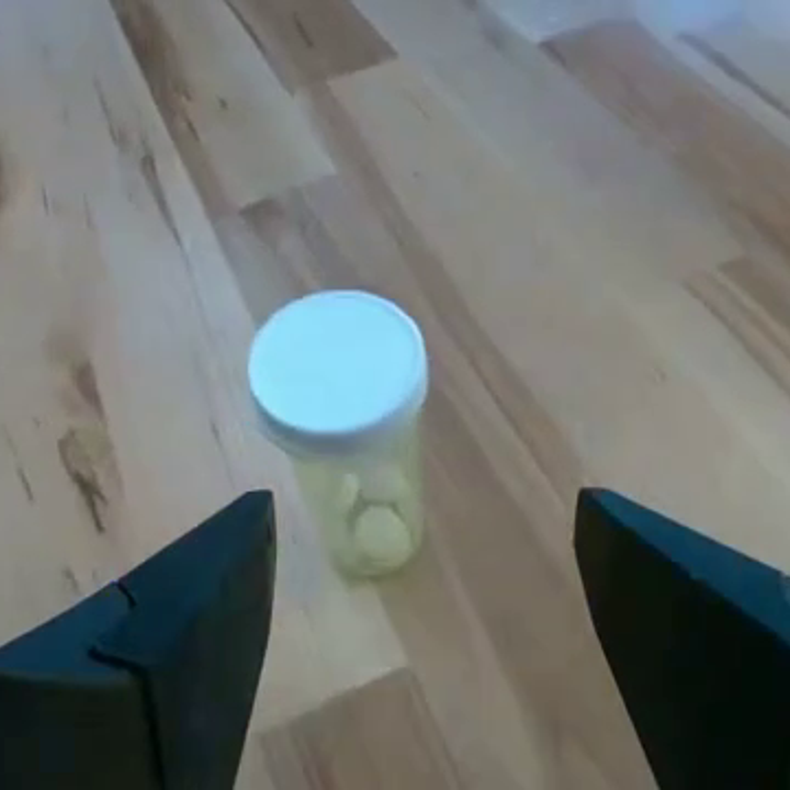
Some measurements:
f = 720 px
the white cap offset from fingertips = left 1.5 cm, then up 2.4 cm, then forward 0.5 cm
